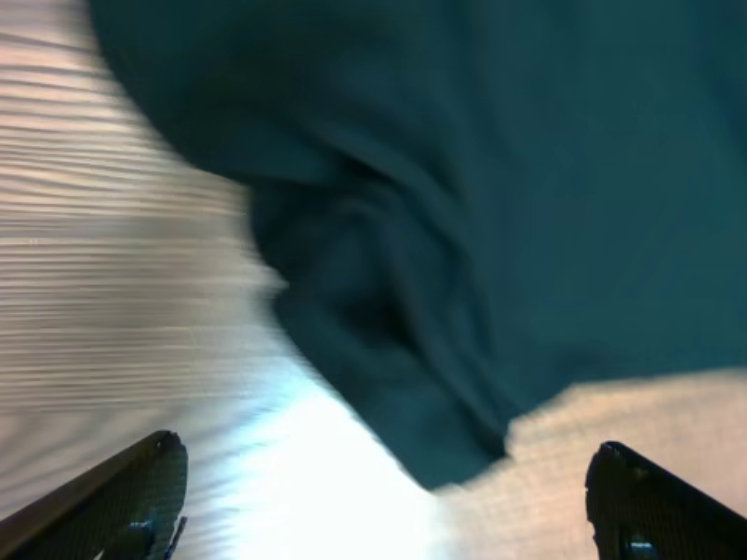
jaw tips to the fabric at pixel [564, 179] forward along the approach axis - 17.4 cm
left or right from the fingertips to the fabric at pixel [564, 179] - Right
